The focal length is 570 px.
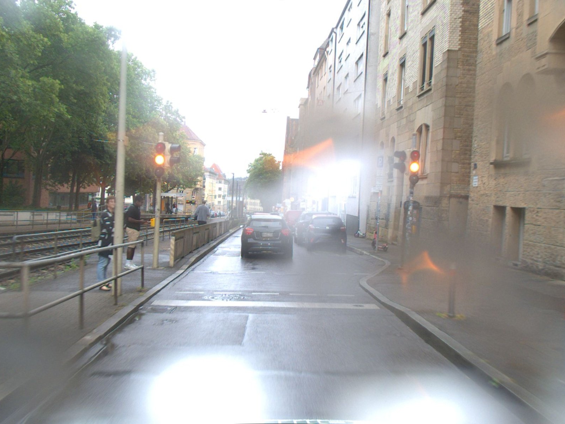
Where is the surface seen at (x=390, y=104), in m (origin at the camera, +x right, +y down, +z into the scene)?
(5.67, -5.40, 29.93)

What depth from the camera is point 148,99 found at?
64326mm

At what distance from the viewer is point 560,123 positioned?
12740mm

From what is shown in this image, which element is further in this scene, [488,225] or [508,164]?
[488,225]

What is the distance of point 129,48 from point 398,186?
20.0 metres

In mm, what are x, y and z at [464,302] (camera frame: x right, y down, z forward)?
(2654, 1253, 8333)

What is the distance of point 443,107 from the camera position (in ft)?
69.3

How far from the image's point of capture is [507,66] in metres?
15.7

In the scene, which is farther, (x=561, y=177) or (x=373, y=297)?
(x=561, y=177)

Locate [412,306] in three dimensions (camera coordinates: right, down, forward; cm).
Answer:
(182, 126, 796)

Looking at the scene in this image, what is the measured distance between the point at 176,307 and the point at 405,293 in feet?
12.7

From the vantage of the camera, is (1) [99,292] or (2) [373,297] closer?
(1) [99,292]

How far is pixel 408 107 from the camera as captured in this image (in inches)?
1034

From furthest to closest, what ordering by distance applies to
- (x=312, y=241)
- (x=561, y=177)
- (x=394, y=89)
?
1. (x=394, y=89)
2. (x=312, y=241)
3. (x=561, y=177)

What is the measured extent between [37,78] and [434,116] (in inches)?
1127

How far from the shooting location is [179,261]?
1475 cm

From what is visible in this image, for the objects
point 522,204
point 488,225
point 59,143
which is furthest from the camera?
point 59,143

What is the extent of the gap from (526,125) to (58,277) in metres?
11.8

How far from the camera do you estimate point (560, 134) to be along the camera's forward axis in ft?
41.7

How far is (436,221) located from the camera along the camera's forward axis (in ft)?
69.4

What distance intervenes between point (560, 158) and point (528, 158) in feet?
4.89

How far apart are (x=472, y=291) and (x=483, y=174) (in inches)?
323

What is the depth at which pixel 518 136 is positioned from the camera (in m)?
14.9
